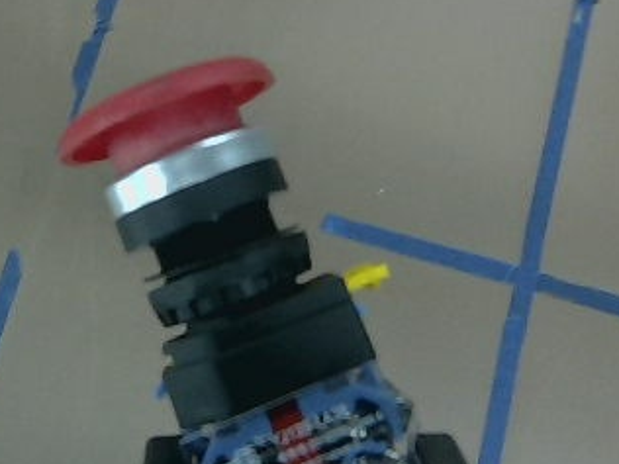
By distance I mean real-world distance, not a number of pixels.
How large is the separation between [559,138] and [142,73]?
0.214 meters

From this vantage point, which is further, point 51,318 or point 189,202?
point 51,318

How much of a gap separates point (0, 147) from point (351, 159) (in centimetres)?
17.6

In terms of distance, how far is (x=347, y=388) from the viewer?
147 mm

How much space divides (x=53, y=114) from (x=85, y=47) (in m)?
0.039

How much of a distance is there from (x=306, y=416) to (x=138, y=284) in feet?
0.980

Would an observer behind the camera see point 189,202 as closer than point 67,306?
Yes

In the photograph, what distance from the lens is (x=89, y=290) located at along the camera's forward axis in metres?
0.432

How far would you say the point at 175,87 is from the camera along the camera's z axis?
0.139 metres

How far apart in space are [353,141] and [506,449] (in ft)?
0.532

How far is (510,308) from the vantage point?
45.1cm

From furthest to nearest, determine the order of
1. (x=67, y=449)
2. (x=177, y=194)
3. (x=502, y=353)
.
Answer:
(x=502, y=353)
(x=67, y=449)
(x=177, y=194)

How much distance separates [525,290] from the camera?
0.453 m

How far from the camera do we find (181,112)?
0.140 m

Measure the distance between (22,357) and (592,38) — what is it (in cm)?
33.0

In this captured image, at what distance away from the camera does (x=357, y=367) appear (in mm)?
146

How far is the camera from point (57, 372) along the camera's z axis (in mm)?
424

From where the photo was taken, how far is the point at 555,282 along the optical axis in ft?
1.493

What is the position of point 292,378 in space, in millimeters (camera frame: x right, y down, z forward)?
(-3, 23, 145)

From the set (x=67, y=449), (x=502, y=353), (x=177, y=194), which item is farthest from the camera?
(x=502, y=353)

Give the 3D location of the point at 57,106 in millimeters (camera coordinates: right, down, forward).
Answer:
(-127, -63, 447)

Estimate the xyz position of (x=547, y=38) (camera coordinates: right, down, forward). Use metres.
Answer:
(0.124, -0.101, 0.478)

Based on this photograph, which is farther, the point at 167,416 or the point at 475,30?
the point at 475,30
